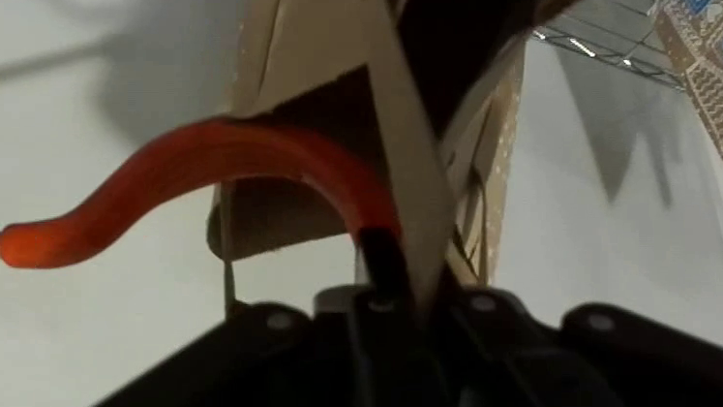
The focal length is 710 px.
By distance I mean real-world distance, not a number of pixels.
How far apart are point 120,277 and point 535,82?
0.689 meters

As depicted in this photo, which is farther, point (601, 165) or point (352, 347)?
point (601, 165)

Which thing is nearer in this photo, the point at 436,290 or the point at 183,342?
the point at 436,290

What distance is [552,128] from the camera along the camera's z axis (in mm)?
999

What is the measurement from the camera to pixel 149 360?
0.519 m

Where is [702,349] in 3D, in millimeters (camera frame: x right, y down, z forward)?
(54, 23, 121)

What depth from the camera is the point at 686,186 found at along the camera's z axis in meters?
1.139

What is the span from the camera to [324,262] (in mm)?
658

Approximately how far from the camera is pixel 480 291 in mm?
137

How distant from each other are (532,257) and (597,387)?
76.4 centimetres

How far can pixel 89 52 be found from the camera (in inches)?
24.00

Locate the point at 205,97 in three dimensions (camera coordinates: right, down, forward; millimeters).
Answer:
(-149, -101, 665)

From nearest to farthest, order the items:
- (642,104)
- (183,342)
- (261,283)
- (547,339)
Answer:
(547,339)
(183,342)
(261,283)
(642,104)

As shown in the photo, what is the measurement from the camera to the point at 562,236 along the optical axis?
898 millimetres

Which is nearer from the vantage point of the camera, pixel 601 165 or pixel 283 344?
pixel 283 344

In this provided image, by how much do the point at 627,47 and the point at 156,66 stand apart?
18.44 inches

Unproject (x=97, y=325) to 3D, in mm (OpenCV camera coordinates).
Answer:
(-197, 91, 508)

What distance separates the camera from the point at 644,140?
1.131m

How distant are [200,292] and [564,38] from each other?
0.453 metres

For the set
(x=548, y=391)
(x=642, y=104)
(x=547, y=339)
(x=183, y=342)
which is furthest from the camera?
(x=642, y=104)

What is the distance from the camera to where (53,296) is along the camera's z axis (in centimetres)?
49.8

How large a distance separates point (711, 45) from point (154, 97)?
1.538 ft

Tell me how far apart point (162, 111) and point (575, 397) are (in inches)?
22.84
